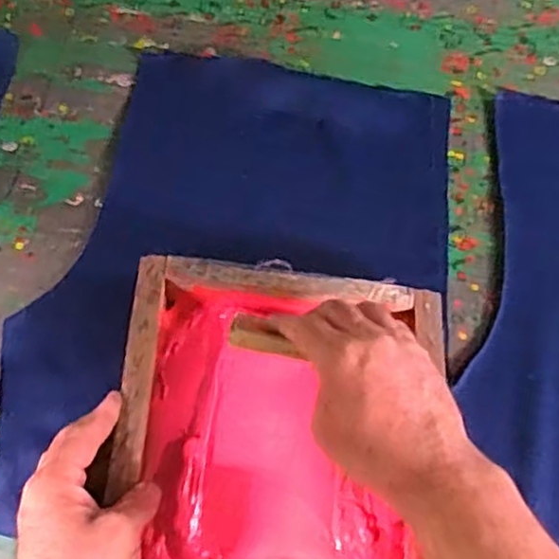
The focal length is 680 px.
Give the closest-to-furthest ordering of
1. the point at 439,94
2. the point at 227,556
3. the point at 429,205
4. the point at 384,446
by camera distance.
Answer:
the point at 384,446 < the point at 227,556 < the point at 429,205 < the point at 439,94

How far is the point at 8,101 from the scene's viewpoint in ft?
2.139

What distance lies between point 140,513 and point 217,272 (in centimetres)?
19.6

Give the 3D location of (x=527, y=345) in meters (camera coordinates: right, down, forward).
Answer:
(0.204, 0.054, 0.601)

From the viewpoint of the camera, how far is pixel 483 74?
29.39 inches

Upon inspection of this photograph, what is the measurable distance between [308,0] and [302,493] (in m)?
0.528

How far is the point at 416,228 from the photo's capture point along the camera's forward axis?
2.129 ft

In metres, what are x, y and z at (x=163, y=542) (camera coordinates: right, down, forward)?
(-0.085, 0.190, 0.494)

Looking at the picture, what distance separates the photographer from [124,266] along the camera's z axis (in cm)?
58.5

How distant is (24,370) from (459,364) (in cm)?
36.0

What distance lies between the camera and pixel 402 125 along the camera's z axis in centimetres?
69.6

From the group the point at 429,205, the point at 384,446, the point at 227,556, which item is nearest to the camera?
the point at 384,446

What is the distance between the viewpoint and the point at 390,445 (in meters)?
0.404

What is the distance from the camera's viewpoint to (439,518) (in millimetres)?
381

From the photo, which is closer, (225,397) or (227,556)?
(227,556)

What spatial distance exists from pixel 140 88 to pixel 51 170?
0.122 metres

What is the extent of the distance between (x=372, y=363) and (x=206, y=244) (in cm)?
23.7

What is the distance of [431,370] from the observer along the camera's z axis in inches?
17.57

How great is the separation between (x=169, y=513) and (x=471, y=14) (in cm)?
62.1

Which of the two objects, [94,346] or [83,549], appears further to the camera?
[94,346]

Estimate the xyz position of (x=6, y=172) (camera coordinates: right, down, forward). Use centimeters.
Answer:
(-25.9, -10.1, 61.7)

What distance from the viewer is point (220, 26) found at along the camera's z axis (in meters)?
0.730
